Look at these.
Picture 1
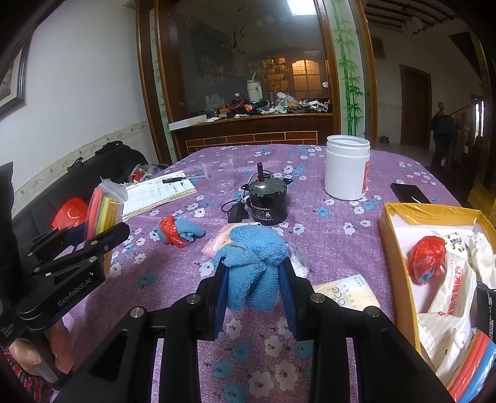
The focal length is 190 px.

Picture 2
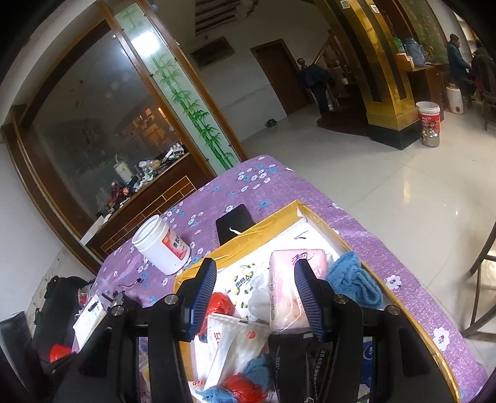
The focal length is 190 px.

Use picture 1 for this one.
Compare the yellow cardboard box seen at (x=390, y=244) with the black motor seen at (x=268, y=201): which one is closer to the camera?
The yellow cardboard box.

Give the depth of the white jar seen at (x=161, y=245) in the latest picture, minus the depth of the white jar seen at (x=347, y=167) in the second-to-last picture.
1.9 inches.

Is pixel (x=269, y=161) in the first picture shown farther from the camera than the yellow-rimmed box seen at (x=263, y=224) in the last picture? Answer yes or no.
Yes.

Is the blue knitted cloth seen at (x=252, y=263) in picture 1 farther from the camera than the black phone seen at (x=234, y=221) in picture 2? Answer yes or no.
No.

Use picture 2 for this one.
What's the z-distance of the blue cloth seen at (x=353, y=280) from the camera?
5.1 inches.

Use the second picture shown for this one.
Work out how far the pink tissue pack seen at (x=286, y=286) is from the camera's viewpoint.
6.3 inches.

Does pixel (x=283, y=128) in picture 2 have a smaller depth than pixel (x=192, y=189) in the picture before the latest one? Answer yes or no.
No.

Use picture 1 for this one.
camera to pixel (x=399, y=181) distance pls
14.2 inches.

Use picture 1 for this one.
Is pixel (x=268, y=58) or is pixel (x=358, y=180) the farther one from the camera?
Pixel (x=268, y=58).

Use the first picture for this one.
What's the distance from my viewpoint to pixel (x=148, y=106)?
51.3 inches.

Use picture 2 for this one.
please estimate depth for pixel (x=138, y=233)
13.9 inches.

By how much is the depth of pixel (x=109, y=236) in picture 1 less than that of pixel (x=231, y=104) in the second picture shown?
147.0 inches.

